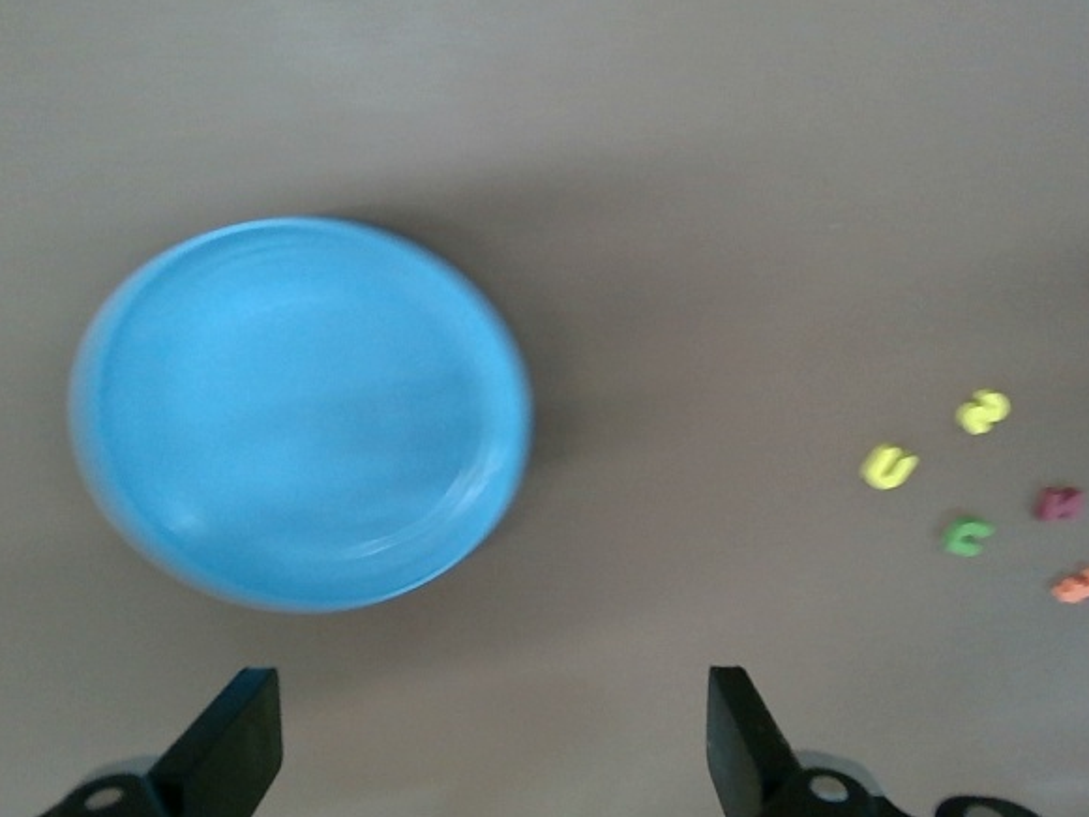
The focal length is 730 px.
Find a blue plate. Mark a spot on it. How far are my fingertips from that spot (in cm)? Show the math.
Where the fingertips would meet: at (496, 683), depth ≈ 16.4 cm
Blue plate: at (304, 413), depth ≈ 35.2 cm
Forward = object depth − fingertip depth = 35.2 − 16.4 = 18.8 cm
Right of the fingertips ≈ -10.5 cm
Down from the fingertips ≈ -6.0 cm
Total distance = √(forward² + right² + down²) = √(18.8² + (-10.5)² + (-6.0)²) = 22.4 cm
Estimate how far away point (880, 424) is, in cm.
41.9
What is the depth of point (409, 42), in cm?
30.5
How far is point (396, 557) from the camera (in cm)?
38.3
